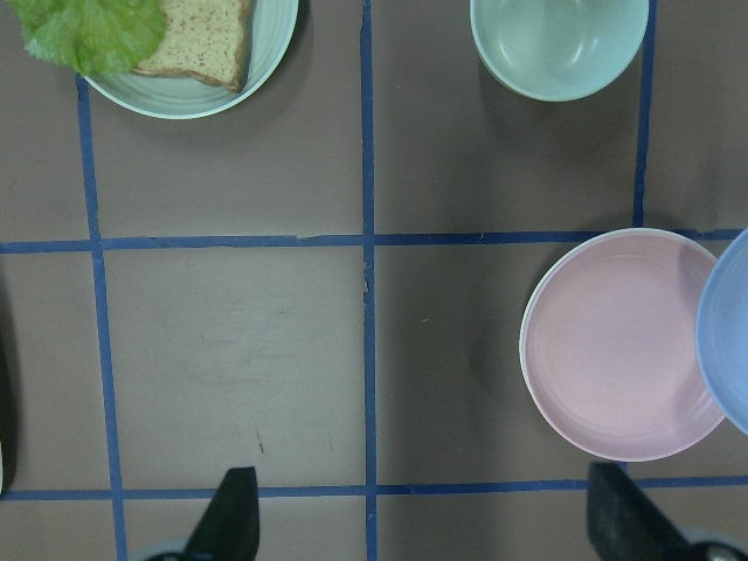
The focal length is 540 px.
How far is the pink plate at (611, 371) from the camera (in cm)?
48.1
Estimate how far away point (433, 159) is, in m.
0.476
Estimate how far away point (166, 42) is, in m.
0.437
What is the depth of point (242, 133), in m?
0.469
